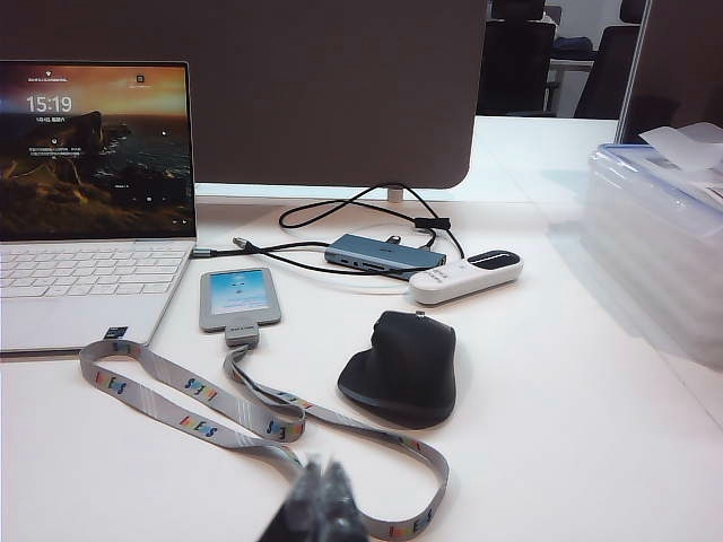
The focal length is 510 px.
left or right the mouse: right
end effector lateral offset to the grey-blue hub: right 0.017 m
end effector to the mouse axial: 0.196 m
